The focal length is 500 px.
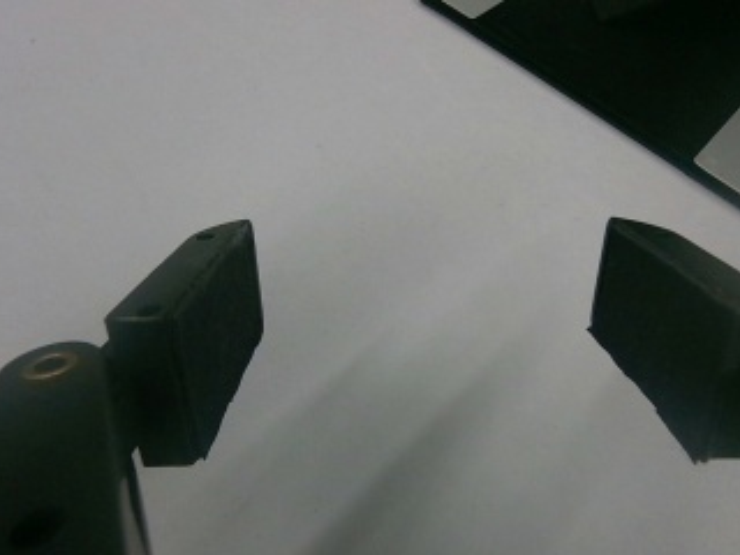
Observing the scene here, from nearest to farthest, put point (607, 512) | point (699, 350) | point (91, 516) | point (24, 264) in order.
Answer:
1. point (91, 516)
2. point (699, 350)
3. point (607, 512)
4. point (24, 264)

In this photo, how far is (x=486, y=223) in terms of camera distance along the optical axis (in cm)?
16.4

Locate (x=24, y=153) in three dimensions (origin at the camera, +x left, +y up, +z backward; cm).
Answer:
(11.2, 4.0, -16.9)

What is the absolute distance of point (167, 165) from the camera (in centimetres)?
17.0

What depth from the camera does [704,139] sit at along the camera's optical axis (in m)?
0.19

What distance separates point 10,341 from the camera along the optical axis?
13.5 centimetres

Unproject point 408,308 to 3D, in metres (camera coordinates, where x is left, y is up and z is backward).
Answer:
(-0.011, -0.009, -0.146)

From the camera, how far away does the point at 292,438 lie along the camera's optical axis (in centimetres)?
12.5

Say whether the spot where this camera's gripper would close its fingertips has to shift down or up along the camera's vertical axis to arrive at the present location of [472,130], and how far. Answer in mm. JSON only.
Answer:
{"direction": "up", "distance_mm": 50}

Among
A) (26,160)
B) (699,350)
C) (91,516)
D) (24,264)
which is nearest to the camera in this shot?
(91,516)

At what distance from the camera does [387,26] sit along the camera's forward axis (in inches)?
8.57

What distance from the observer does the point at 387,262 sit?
154 millimetres

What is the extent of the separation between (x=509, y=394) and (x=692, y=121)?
0.14 m

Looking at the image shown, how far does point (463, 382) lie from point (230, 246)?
0.243 ft

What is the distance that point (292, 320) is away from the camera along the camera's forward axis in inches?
5.59

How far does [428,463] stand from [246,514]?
0.145 feet

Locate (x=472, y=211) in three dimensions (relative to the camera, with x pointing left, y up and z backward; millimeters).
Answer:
(-34, 22, -166)

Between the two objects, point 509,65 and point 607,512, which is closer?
point 607,512

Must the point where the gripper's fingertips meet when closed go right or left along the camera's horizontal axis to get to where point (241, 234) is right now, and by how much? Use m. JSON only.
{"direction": "left", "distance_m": 0.035}

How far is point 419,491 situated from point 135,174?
0.13 meters

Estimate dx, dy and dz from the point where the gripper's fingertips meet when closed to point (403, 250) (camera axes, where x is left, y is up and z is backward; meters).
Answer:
(0.000, 0.004, -0.049)

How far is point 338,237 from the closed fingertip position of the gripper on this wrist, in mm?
55

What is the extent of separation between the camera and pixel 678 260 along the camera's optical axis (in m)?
0.08

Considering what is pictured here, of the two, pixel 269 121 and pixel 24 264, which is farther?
pixel 269 121

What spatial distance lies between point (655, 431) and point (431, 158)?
111 mm

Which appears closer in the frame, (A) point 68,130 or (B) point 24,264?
(B) point 24,264

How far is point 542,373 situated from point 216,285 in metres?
0.09
